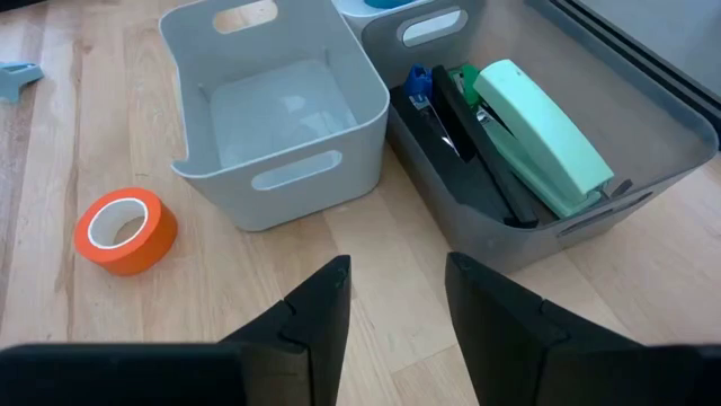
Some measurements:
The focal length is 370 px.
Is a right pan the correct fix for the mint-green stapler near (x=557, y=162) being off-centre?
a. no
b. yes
b. yes

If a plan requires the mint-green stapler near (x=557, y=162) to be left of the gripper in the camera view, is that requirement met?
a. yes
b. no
b. no

